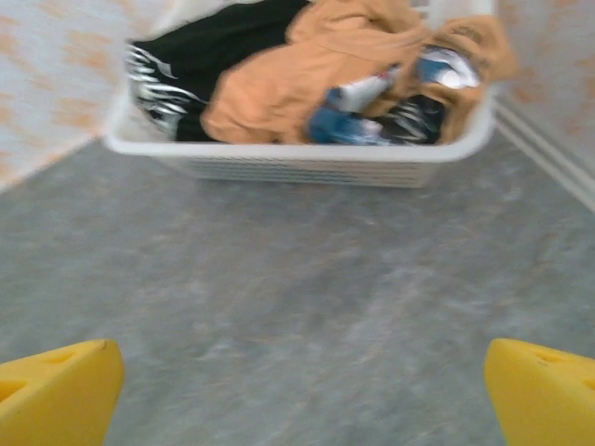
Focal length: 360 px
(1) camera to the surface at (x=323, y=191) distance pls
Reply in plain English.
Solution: Maybe 0.388 metres.
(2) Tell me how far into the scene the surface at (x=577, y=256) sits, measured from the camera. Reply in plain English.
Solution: About 0.300 metres.
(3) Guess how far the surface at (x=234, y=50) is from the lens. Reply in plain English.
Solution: It's 0.381 metres away.
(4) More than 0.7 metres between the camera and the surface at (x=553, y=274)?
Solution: No.
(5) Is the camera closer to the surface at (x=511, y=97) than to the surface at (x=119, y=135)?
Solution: No.
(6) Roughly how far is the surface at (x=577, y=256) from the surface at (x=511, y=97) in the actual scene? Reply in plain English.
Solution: ~0.201 metres
